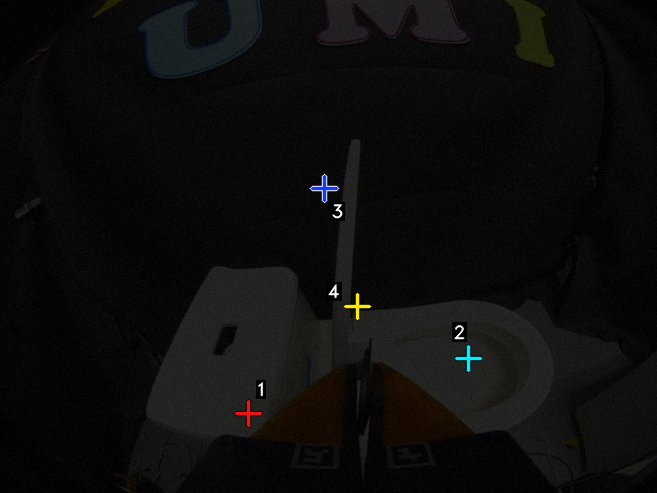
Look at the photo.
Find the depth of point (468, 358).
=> Approximately 22.3 inches.
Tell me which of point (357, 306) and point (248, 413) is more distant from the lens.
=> That's point (357, 306).
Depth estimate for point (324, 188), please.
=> I'd say 26.4 inches.
